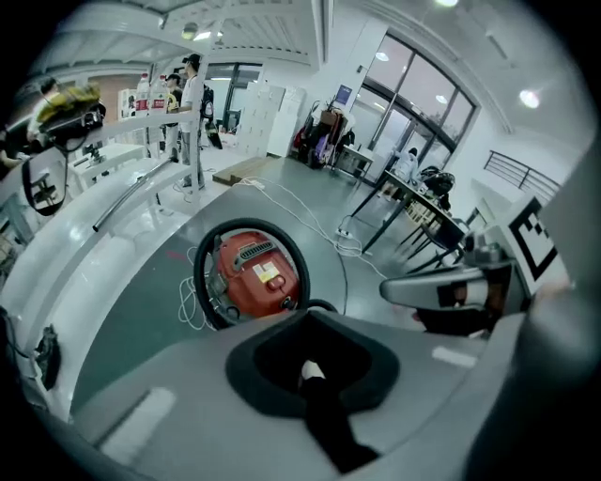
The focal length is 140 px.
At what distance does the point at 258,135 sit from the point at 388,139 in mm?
3565

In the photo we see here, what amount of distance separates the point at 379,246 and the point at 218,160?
3.565m

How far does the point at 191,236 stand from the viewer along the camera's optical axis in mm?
840

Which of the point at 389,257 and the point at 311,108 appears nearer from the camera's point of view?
the point at 389,257

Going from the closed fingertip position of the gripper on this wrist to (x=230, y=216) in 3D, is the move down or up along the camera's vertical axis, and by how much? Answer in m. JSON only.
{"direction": "up", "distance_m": 0.242}

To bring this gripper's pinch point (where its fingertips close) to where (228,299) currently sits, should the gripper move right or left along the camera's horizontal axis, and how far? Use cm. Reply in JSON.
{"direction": "left", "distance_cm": 23.0}

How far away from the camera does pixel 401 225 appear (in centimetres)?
246.5

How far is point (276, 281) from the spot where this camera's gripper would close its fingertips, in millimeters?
299

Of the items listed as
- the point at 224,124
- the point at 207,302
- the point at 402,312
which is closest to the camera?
the point at 207,302

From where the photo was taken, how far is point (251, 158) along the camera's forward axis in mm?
2977

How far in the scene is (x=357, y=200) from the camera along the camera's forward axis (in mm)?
2519

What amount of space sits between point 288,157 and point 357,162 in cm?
190.2

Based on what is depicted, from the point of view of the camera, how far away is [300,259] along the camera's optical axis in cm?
45.2

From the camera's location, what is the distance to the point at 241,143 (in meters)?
3.157

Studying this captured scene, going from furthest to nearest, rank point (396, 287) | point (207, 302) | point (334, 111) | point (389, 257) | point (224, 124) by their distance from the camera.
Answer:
point (224, 124) > point (334, 111) > point (389, 257) > point (207, 302) > point (396, 287)

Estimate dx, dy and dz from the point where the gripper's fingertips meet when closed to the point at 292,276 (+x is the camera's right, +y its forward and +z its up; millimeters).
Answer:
(-47, 319, -65)

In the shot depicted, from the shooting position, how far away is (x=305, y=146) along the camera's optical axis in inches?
124.65

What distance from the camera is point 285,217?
4.491 feet

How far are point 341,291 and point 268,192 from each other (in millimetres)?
1350

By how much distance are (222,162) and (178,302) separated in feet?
10.214

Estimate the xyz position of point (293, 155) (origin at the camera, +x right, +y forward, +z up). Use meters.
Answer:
(-0.317, 3.489, 2.241)

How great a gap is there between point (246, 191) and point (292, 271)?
4.508ft

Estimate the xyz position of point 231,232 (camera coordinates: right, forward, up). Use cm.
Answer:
(-56.3, 100.9, 4.6)

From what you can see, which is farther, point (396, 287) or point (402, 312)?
point (402, 312)

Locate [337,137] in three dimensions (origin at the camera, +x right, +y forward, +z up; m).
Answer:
(0.787, 2.980, 2.462)

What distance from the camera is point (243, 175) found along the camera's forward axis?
2029 mm

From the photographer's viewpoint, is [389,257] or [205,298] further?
[389,257]
